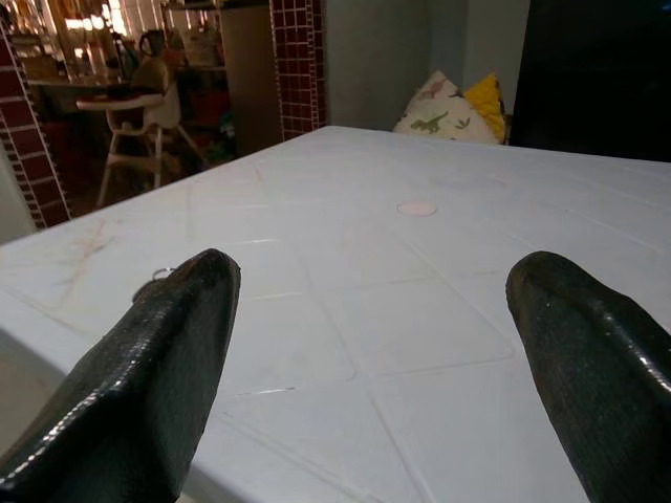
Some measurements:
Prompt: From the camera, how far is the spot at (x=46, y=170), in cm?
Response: It's about 84.8 centimeters away.

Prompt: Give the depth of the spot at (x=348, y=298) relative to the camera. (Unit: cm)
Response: It's 37.1 centimeters away.

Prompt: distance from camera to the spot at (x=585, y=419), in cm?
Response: 7.2 centimeters.

